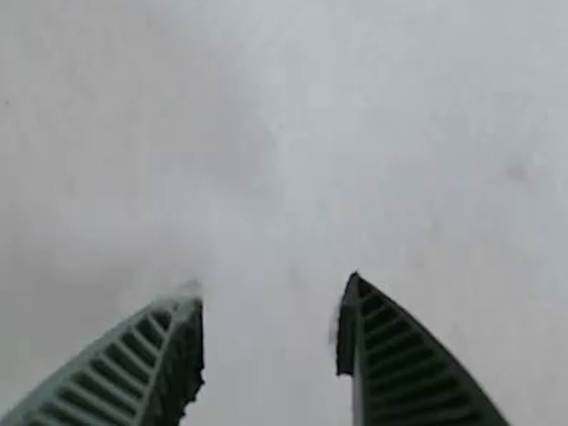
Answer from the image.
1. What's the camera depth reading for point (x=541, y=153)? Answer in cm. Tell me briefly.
16.6cm or so.
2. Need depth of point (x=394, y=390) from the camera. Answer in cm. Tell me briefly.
It's 10.1cm away.
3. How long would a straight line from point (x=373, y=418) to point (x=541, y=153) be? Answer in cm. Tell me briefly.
approx 9.7cm
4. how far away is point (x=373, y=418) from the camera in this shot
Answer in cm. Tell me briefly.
9.6cm.
